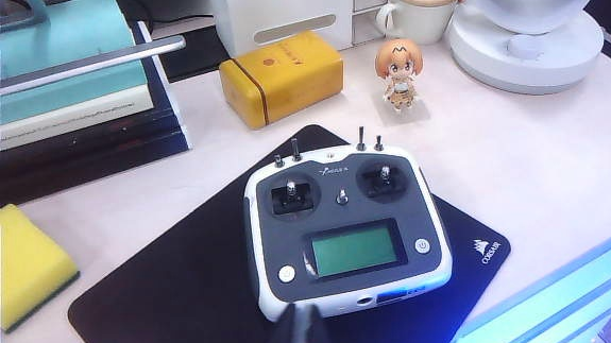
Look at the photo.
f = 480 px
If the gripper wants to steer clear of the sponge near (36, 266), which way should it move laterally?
right
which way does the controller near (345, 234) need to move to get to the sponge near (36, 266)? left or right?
left
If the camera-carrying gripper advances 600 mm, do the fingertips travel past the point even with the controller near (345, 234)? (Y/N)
Y
